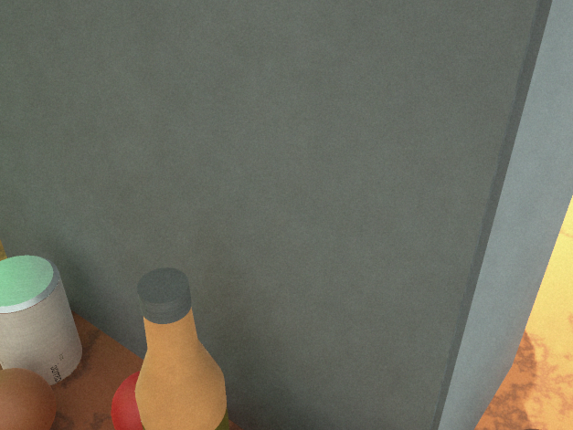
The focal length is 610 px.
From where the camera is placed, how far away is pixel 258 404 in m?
0.50

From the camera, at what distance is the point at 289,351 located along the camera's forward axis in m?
0.43

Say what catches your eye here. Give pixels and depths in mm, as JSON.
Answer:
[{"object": "can", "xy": [28, 317], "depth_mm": 516}, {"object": "bottle", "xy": [179, 393], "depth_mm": 379}]

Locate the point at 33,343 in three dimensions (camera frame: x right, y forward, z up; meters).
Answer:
(-0.223, 0.533, -0.114)

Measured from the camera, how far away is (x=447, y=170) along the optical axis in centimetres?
27.7

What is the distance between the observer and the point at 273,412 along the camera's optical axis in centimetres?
48.8

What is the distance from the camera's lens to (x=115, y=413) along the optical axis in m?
0.50

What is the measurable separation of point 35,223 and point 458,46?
47.9 cm

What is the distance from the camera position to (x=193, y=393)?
38.2 centimetres

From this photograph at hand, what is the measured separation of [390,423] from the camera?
1.305 feet

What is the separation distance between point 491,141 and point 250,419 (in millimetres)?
353

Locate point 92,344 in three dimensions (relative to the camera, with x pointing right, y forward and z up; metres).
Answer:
(-0.197, 0.616, -0.132)

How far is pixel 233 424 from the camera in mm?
542
